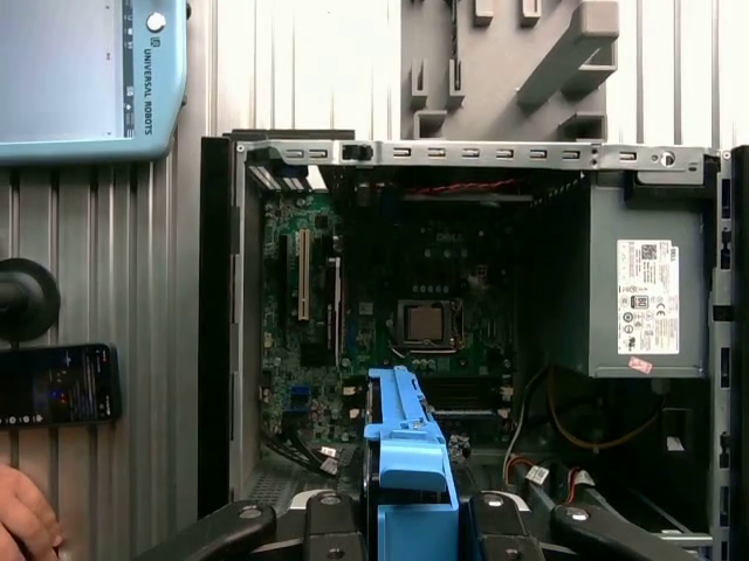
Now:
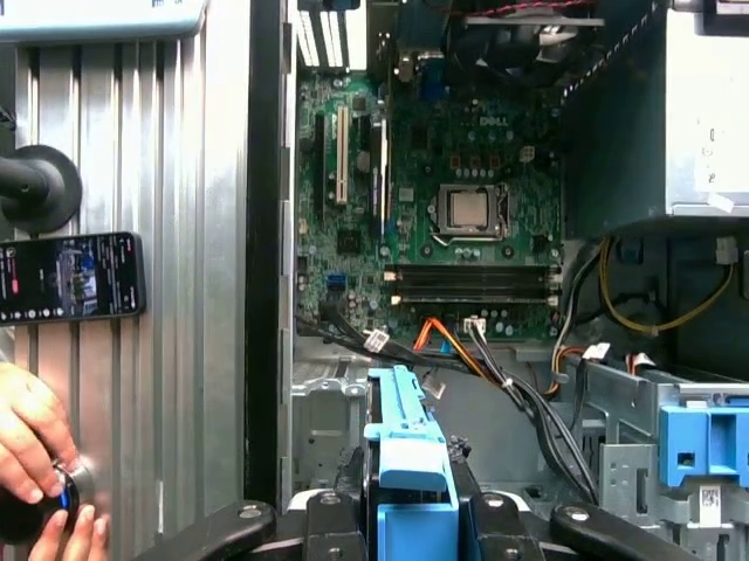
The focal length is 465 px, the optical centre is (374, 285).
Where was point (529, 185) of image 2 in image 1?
[483, 298]
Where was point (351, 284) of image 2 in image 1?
[314, 394]
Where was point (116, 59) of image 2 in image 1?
[92, 176]
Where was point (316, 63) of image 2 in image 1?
[277, 187]
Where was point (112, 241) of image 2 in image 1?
[89, 352]
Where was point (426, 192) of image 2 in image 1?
[385, 306]
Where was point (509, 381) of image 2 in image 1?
hidden
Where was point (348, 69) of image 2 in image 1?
[310, 189]
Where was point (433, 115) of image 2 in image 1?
[391, 232]
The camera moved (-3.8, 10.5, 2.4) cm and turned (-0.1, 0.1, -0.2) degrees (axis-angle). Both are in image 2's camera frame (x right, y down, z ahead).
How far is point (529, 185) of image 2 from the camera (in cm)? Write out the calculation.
Same point in image 1: (483, 298)
Lens distortion: small
Without the rotation = (483, 298) rotated by (0.1, -0.1, 0.2) degrees = (482, 298)
Disparity in y = 298 - 185 = 113 px
Pixels from centre = 298 - 285 = 13 px
Depth = (focal length * move down - pixels from centre * move ahead) / disparity = (465 * 10.5 - 13 * 2.4) / 113 = (4882.5 - 31.2) / 113 = 4851.3 / 113 = 42.9 cm
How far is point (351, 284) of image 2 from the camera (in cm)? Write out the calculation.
Same point in image 1: (314, 394)
Lens distortion: small
Without the rotation = (314, 394) rotated by (0.1, -0.1, 0.2) degrees = (313, 393)
Disparity in y = 393 - 284 = 109 px
Pixels from centre = 393 - 285 = 108 px
Depth = (focal length * move down - pixels from centre * move ahead) / disparity = (465 * 10.5 - 108 * 2.4) / 109 = (4882.5 - 259.2) / 109 = 4623.3 / 109 = 42.4 cm
